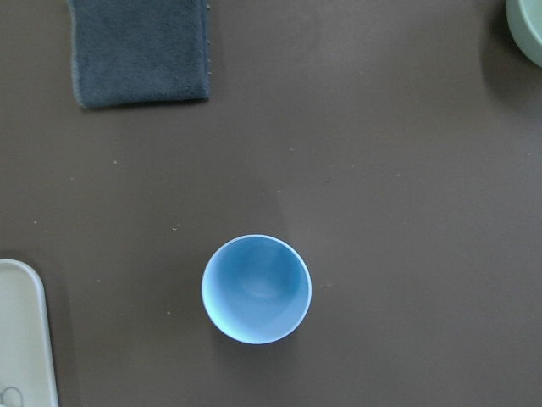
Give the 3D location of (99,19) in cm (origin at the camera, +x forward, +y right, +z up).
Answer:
(35.9, -15.8, 16.7)

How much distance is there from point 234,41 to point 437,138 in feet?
0.668

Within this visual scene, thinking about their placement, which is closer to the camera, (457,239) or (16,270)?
(457,239)

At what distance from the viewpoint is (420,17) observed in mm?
350

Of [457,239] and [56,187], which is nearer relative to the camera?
[457,239]

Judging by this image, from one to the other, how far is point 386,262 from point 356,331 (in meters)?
0.067

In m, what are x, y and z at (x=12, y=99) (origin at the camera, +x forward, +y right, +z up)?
(0.373, -0.248, 0.098)

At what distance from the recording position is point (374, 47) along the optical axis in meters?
0.352

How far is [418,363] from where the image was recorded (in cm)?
34.7

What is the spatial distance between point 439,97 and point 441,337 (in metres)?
0.212

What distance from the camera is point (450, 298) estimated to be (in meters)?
0.346

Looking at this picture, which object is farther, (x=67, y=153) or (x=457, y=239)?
(x=67, y=153)

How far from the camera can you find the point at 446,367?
1.134 feet

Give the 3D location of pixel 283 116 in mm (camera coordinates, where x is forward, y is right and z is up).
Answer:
(357, 10, 78)

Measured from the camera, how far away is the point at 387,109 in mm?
351

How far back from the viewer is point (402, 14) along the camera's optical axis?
1.152ft

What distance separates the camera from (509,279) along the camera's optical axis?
0.343 m

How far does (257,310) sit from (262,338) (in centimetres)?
5.5

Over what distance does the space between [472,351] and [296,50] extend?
1.021ft

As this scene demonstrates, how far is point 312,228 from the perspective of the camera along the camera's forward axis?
0.355 meters
